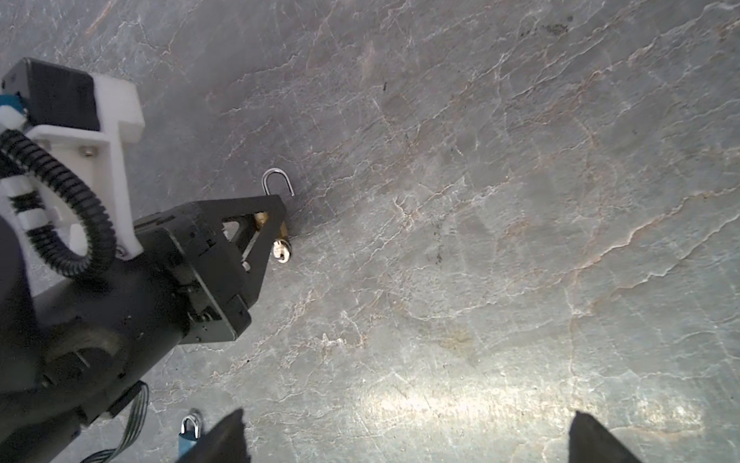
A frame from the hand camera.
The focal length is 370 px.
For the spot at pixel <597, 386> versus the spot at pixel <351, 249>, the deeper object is the spot at pixel <351, 249>.
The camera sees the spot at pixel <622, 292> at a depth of seven inches.
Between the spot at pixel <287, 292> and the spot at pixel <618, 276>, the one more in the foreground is the spot at pixel <618, 276>.
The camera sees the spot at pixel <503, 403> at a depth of nine inches.
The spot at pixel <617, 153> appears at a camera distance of seven inches.
